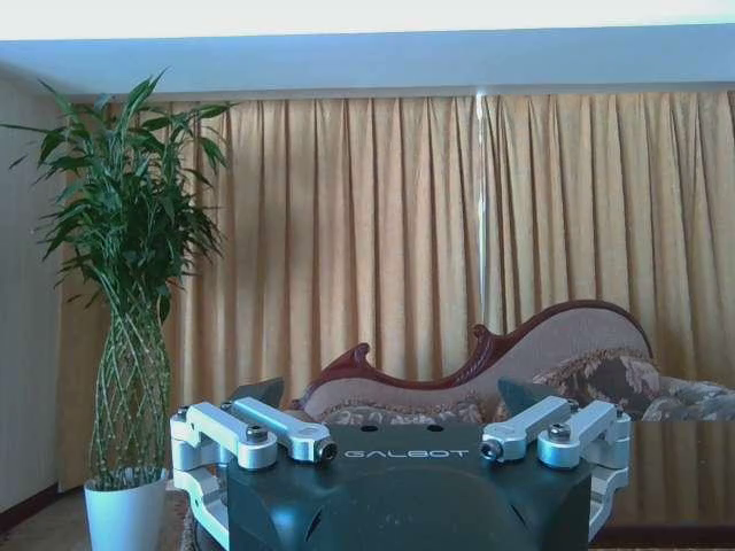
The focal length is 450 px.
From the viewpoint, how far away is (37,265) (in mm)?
2468

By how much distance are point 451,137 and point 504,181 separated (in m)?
0.42

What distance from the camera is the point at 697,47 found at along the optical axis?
6.957 ft

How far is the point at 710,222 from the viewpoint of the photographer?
2.71m

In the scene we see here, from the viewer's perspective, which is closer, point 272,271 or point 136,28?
point 136,28

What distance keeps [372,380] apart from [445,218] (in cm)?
111.4

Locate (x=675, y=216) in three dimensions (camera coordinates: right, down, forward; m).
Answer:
(1.853, -0.397, 2.705)

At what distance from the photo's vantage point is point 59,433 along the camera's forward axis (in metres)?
2.59

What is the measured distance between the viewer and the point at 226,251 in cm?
269.1

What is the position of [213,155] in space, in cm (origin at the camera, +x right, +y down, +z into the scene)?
(-78.8, -63.9, 227.4)

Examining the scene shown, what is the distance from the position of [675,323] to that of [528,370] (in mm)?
1275

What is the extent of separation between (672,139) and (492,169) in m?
1.14

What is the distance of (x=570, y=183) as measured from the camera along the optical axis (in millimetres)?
2754

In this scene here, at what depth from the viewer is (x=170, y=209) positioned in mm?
1842

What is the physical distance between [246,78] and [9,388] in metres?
2.00

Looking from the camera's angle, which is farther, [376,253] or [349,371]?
[376,253]

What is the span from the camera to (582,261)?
271.3cm

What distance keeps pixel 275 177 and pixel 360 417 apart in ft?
5.16

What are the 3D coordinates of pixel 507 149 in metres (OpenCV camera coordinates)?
(0.842, -0.808, 2.751)

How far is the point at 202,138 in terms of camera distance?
2.25 m

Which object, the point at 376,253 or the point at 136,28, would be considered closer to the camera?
the point at 136,28
